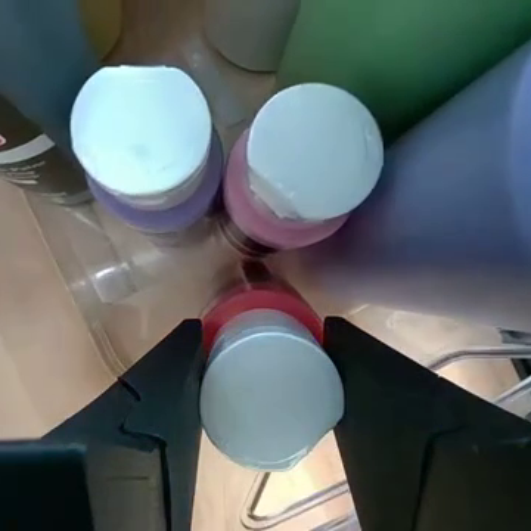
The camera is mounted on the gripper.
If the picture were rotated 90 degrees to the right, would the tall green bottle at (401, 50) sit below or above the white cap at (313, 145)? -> below
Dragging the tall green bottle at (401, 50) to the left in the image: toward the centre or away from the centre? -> toward the centre
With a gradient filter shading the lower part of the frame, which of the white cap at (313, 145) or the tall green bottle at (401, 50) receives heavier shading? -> the white cap
